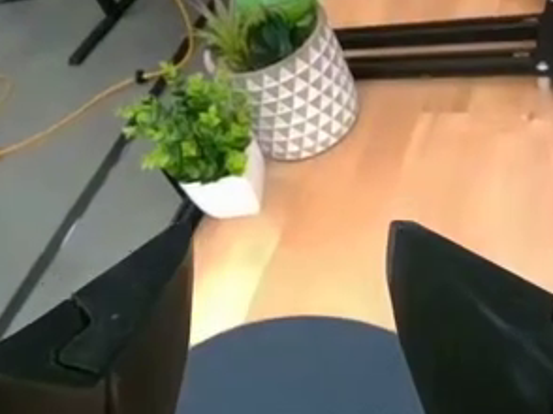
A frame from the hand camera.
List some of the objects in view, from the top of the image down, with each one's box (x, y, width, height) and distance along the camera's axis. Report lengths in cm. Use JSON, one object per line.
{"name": "white patterned plant pot", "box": [231, 8, 126, 152], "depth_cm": 60.3}
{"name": "small white potted plant", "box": [122, 64, 141, 154], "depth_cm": 54.2}

